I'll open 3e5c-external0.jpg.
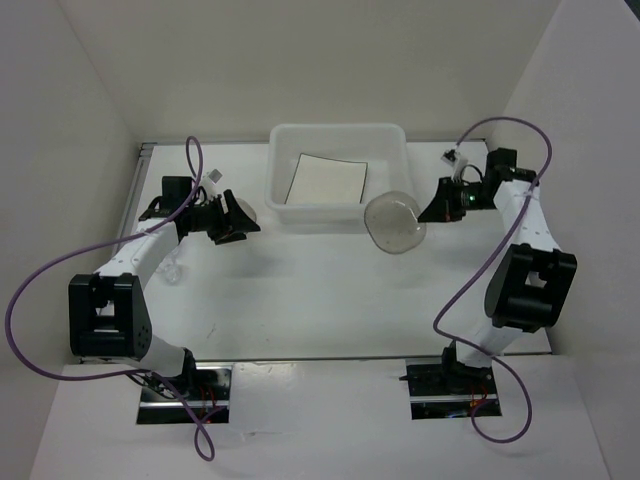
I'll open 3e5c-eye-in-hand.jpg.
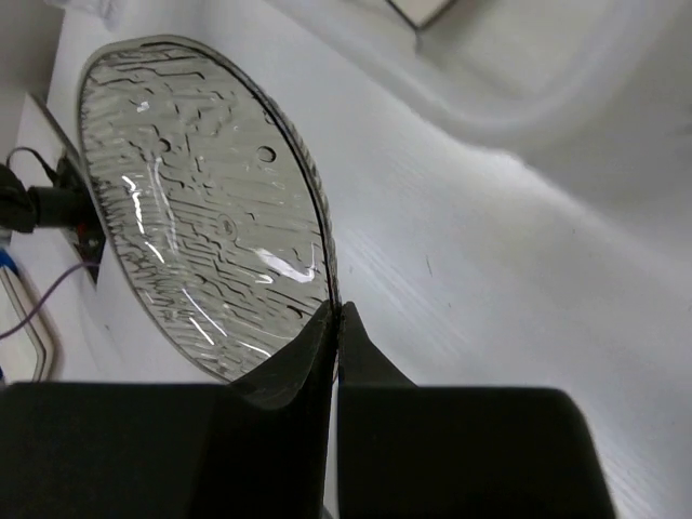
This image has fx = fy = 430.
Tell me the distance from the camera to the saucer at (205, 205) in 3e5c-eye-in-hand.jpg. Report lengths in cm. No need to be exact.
16 cm
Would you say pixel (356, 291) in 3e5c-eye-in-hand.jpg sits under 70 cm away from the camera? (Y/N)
Y
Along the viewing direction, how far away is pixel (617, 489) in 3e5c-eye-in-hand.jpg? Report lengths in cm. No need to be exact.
25 cm
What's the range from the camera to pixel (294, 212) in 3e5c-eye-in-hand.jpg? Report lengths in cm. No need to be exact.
14 cm
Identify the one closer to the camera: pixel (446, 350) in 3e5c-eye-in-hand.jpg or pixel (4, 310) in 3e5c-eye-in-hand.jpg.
pixel (446, 350) in 3e5c-eye-in-hand.jpg
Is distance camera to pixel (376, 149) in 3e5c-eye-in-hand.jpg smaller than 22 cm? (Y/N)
N
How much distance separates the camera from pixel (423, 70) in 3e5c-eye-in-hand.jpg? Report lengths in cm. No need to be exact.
31 cm
